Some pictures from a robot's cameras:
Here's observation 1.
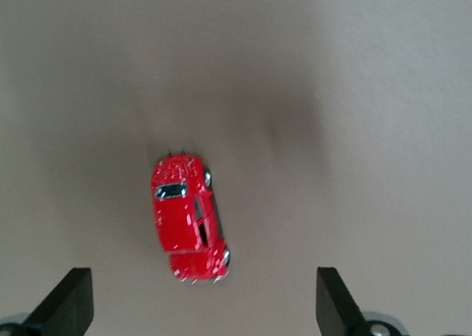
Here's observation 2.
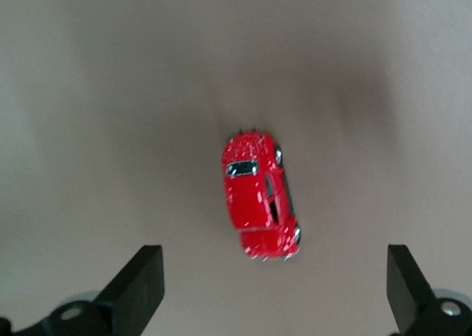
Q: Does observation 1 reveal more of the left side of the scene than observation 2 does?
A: no
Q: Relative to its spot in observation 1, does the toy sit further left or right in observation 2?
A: right
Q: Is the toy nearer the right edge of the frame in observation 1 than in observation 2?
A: no
